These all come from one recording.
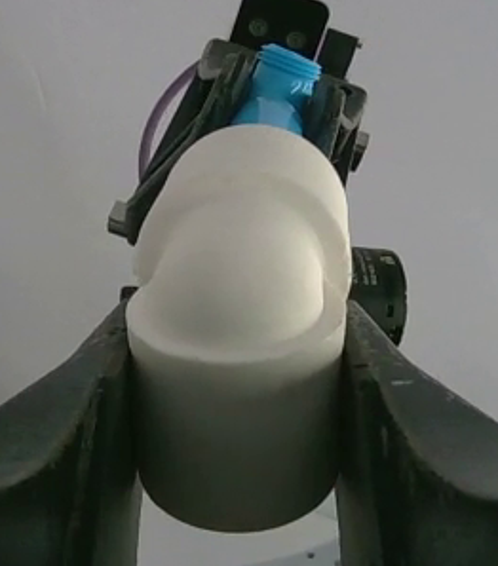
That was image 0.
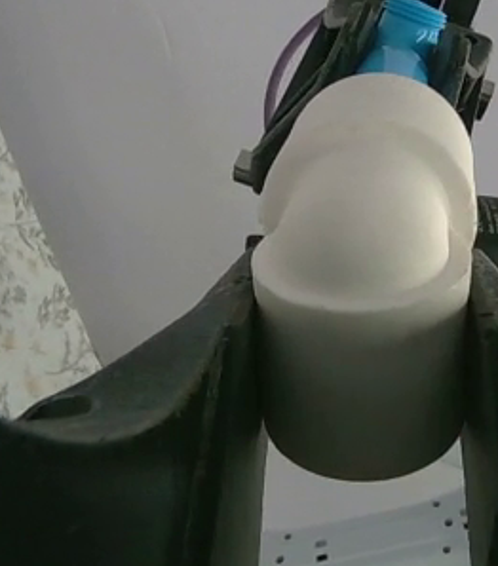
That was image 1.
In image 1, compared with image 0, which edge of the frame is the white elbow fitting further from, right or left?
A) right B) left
B

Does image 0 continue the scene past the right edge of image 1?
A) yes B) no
A

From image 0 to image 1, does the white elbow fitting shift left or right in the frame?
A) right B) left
A

